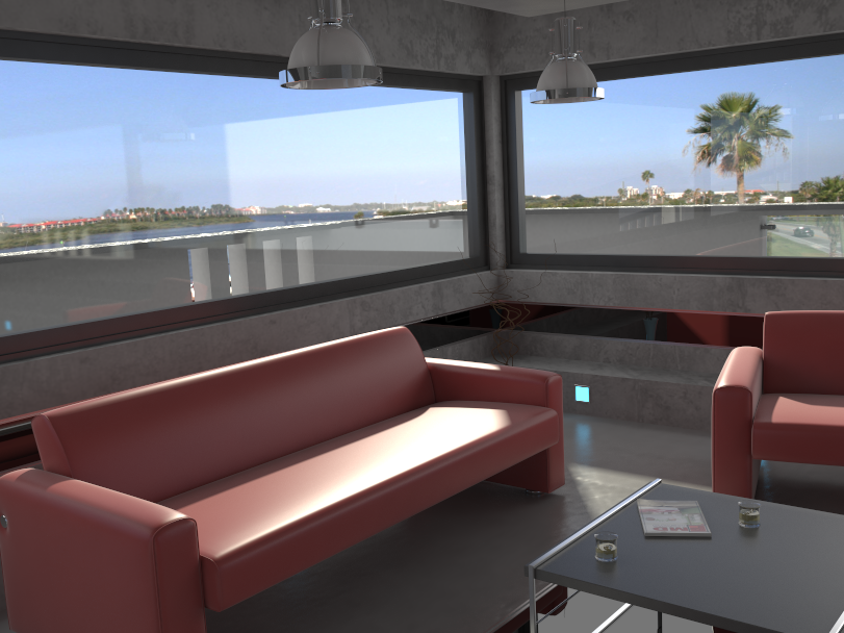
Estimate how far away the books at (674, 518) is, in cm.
341.2
